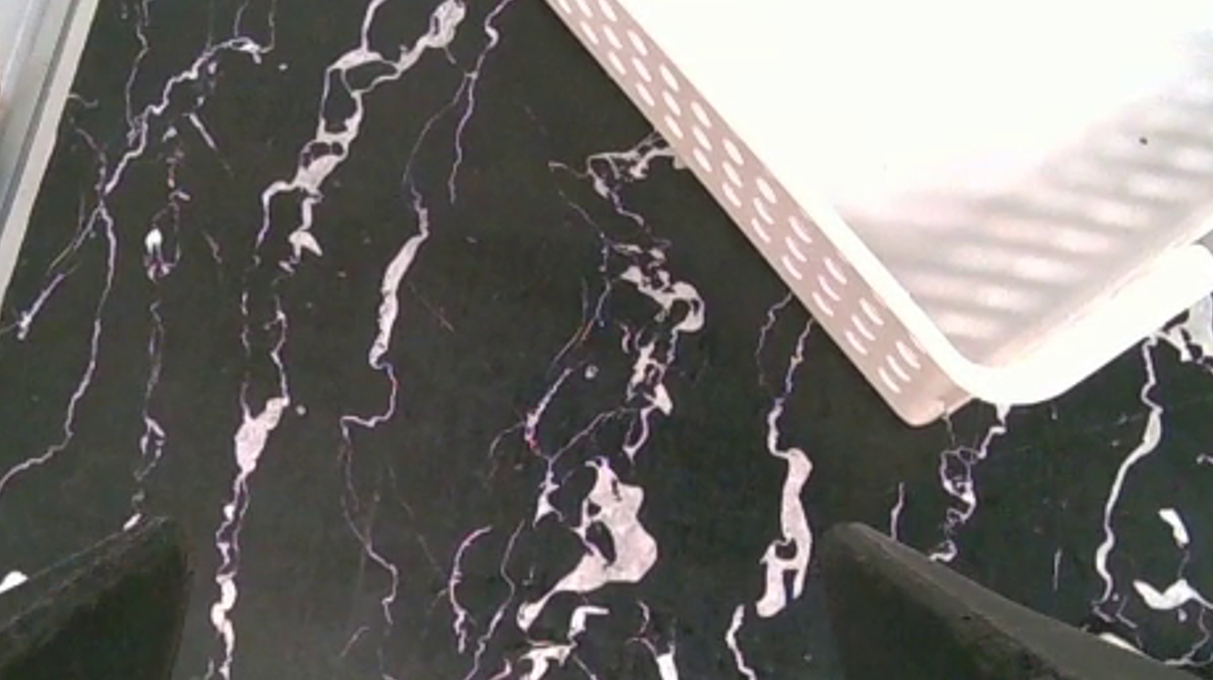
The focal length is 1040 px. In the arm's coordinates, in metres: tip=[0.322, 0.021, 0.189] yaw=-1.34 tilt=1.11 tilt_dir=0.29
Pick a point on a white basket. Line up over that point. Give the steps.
White basket: at (845, 301)
Spot straight below the gripper: (577, 611)
Gap right in the picture ~ 0.078 m
Gap up in the picture ~ 0.081 m
Picture right, in the arm's axes = (cos(yaw), sin(yaw)) = (cos(-1.34), sin(-1.34)) = (0.229, -0.973)
Picture up, in the arm's axes = (-sin(yaw), cos(yaw)) = (0.973, 0.229)
Move = gap right * picture right + gap up * picture up = 0.078 * (0.229, -0.973) + 0.081 * (0.973, 0.229) = (0.097, -0.057) m
New position = tip + move = (0.322, 0.021) + (0.097, -0.057) = (0.419, -0.036) m
Length of the move = sqrt(0.097**2 + (-0.057)**2) = 0.113 m
Lined up before moving (within 0.02 m)? 0.113 >= 0.02, so no
